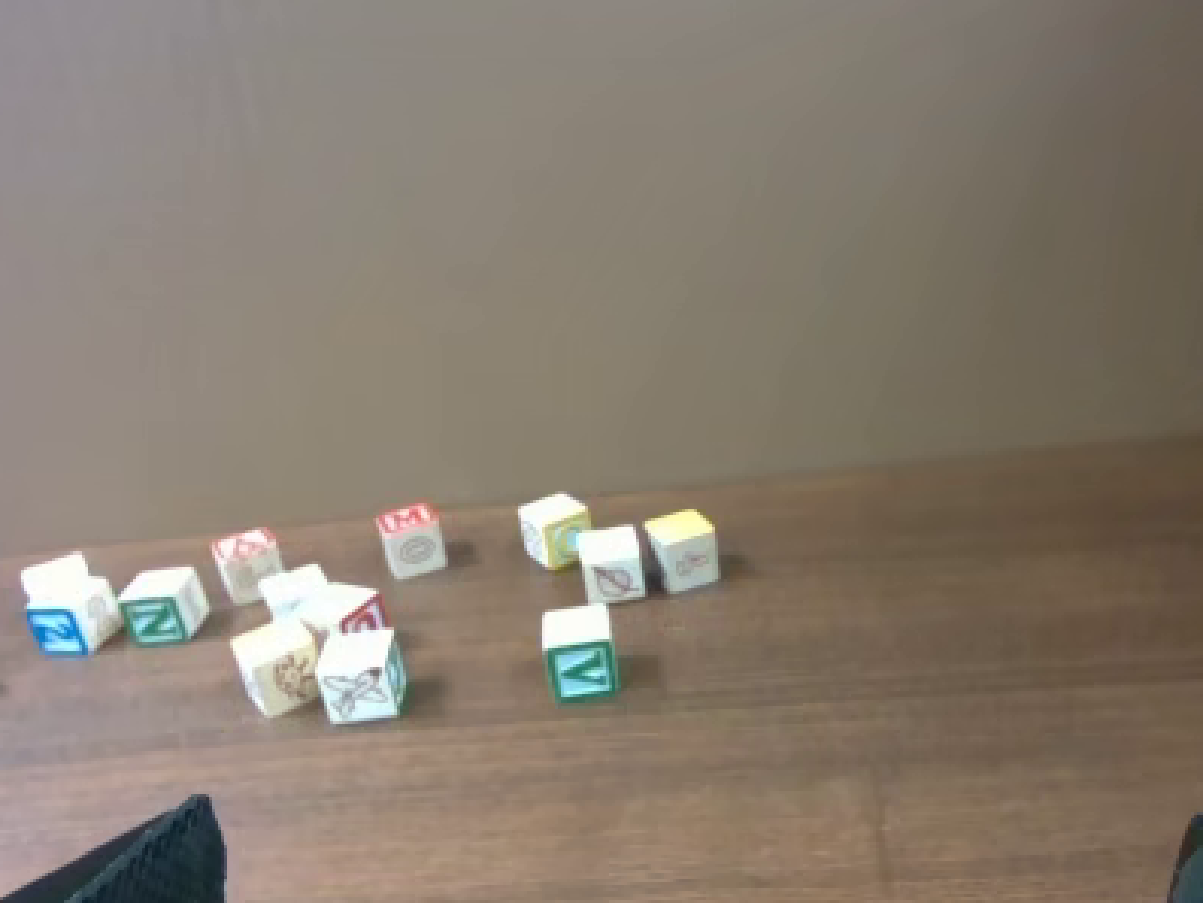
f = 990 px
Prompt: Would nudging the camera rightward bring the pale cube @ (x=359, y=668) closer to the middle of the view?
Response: no

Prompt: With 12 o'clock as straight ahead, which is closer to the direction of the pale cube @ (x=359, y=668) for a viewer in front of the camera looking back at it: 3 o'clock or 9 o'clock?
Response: 3 o'clock

